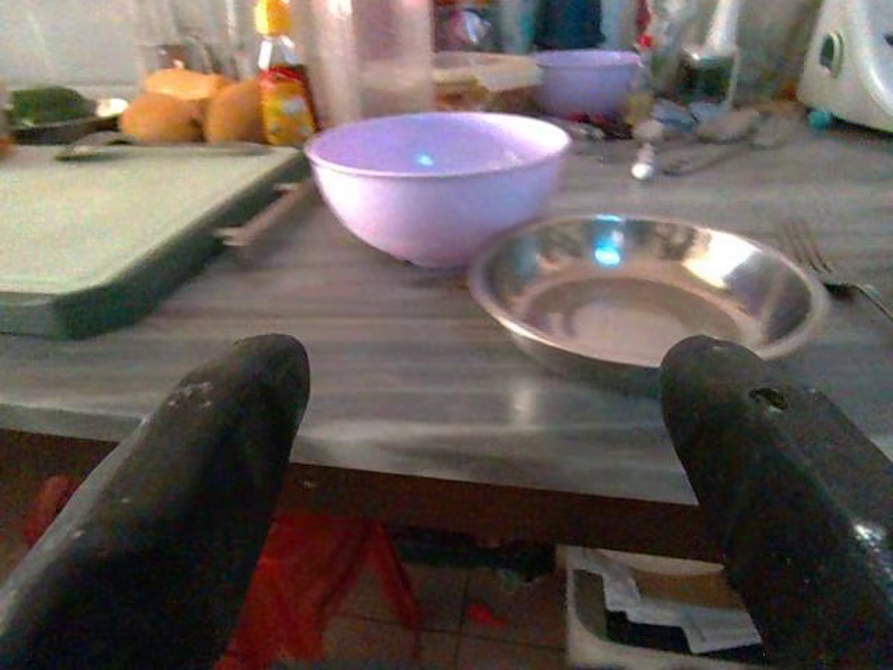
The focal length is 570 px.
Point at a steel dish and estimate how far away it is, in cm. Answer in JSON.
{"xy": [645, 293], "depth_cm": 27.3}
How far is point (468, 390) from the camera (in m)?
0.232
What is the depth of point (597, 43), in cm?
68.2
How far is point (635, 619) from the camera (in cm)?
62.4
